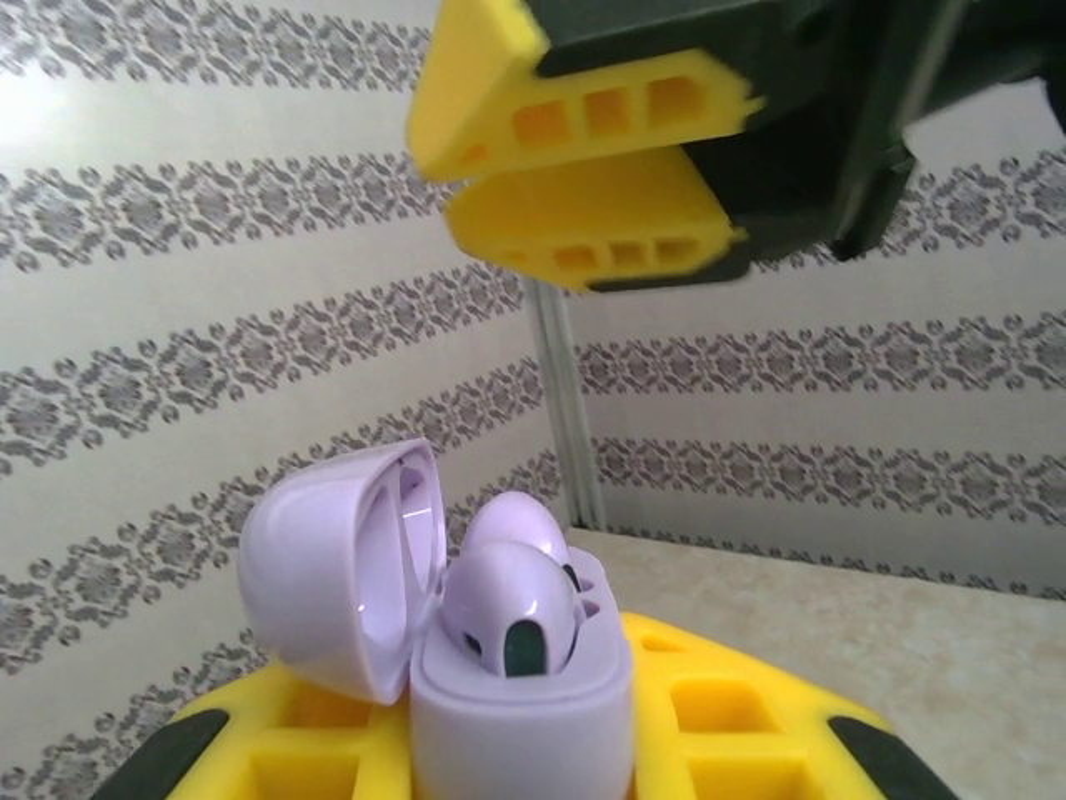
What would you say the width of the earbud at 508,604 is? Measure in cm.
About 1.3 cm, judging by the image.

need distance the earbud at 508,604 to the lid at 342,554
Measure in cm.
~1.5 cm

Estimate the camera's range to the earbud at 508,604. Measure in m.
That's 0.059 m.

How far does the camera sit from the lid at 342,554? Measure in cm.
About 5.8 cm.

